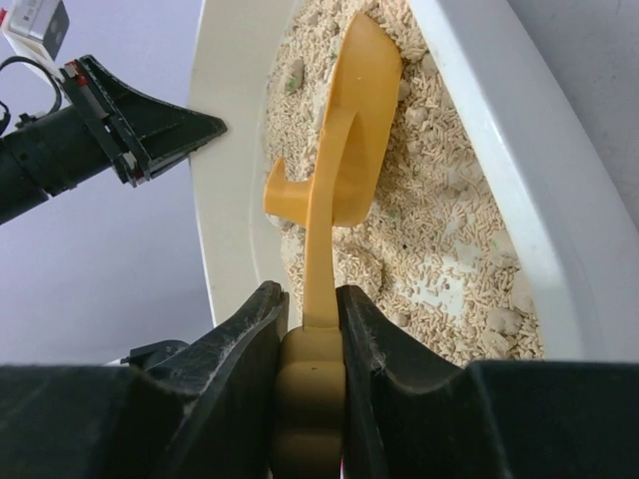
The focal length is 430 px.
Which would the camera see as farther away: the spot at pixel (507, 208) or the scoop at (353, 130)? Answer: It would be the scoop at (353, 130).
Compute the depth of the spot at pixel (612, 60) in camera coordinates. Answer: Roughly 15.1 centimeters.
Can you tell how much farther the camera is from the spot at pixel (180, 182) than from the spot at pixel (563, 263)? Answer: The spot at pixel (180, 182) is farther by 62.3 centimeters.
